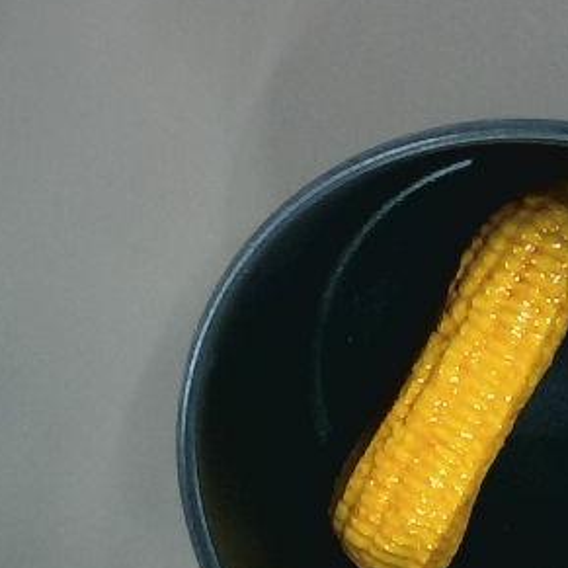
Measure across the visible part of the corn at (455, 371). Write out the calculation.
Physical span ≈ 3.1 cm
Opposite edges: (420, 353), (522, 405)
Apparent span = √((522 − 420)² + (405 − 353)²) = 114 px
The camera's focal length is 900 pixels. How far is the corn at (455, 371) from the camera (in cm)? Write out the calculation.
Distance from the camera = focal length × physical span / apparent span = 900 × 3.1 / 114 = 24.5 cm
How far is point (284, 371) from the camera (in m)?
0.29
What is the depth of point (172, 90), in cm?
31.7
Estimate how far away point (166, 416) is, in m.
0.33
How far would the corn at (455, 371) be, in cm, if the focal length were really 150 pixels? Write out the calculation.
Distance from the camera = focal length × physical span / apparent span = 150 × 3.1 / 114 = 4.1 cm
